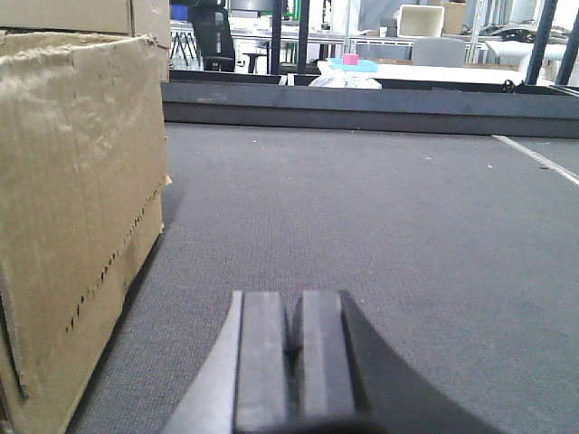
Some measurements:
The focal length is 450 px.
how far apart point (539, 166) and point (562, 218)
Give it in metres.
~0.221 m
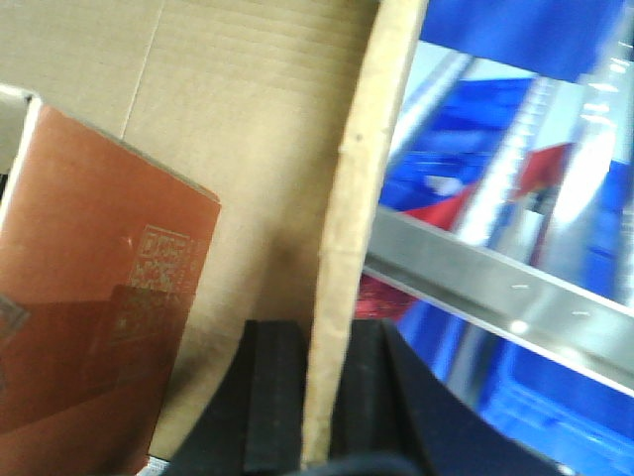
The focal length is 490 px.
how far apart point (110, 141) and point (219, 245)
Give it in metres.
~0.134 m
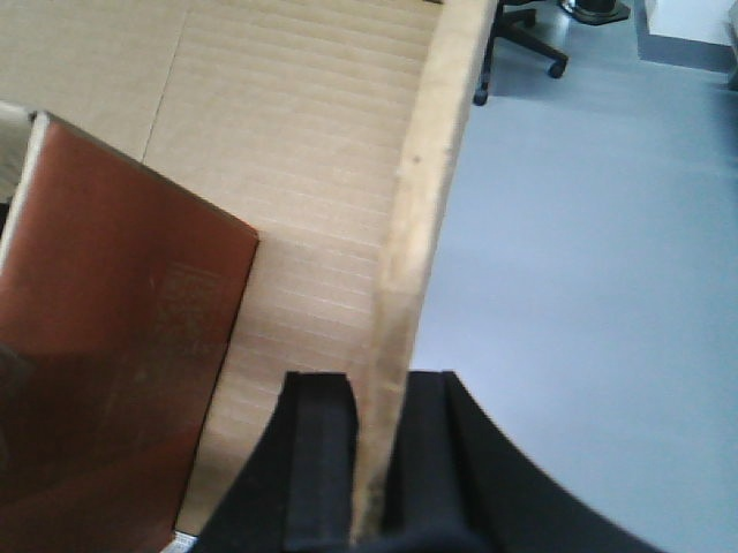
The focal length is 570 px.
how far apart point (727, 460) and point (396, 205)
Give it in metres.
~1.336 m
